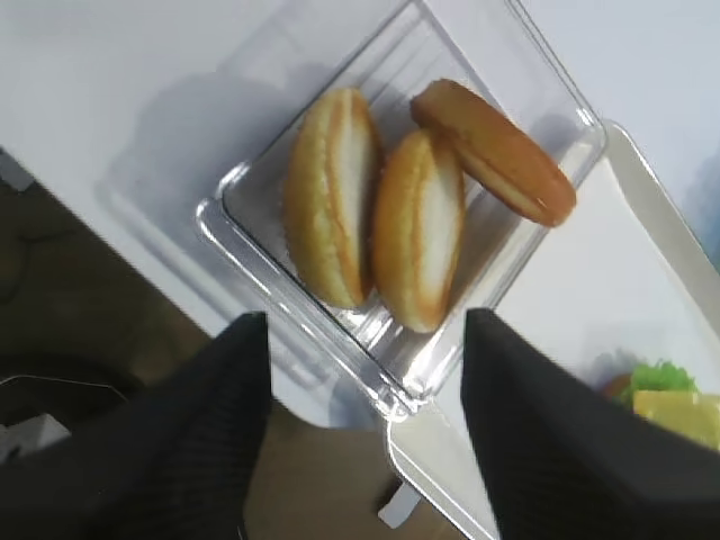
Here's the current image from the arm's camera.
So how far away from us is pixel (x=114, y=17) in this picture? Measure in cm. around 24.6 centimetres
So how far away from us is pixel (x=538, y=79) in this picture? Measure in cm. around 36.5 centimetres
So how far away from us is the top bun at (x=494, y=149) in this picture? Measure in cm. around 23.1 centimetres
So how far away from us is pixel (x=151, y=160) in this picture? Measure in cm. around 25.1 centimetres
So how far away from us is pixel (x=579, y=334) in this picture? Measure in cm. around 37.1 centimetres
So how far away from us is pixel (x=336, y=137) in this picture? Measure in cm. around 21.4 centimetres
